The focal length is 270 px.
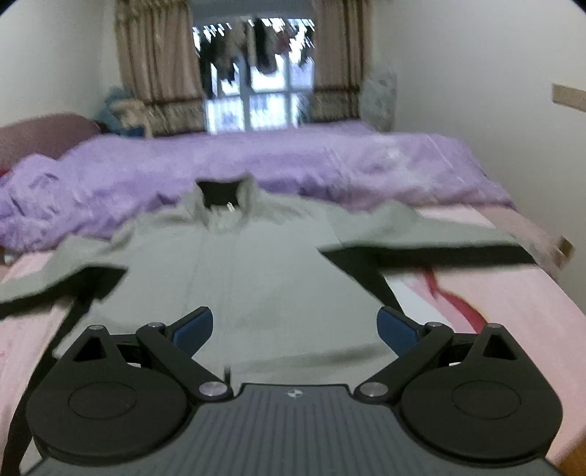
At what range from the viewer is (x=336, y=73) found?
7.173 ft

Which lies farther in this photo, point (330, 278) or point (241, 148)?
point (241, 148)

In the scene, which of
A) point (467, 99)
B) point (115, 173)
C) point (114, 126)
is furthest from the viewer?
point (114, 126)

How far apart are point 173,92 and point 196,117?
0.337 m

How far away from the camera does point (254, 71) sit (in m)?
3.046

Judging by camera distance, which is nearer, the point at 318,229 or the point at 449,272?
the point at 449,272

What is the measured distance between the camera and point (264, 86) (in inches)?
128.47

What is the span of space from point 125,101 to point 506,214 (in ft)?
9.707

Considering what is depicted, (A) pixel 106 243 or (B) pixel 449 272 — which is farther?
(A) pixel 106 243

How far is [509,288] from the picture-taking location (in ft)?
1.194

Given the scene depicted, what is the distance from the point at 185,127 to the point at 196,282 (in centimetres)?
228.5

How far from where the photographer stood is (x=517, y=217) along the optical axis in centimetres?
59.1

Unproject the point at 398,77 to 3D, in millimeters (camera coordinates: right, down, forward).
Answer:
(930, -1498, 1954)

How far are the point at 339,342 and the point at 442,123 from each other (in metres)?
1.879

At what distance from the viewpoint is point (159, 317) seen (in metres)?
0.327

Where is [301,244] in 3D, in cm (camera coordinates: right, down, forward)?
(1.4, -0.1, 48.8)

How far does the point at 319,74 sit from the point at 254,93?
1516 mm

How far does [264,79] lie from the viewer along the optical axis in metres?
3.199

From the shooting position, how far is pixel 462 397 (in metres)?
0.046

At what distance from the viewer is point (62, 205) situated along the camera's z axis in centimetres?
65.4

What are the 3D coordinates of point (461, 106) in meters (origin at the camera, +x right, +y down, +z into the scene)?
(1.068, -0.886, 1.323)

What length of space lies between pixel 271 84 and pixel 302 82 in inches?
16.99

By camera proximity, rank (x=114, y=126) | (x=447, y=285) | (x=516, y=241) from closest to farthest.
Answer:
(x=447, y=285)
(x=516, y=241)
(x=114, y=126)
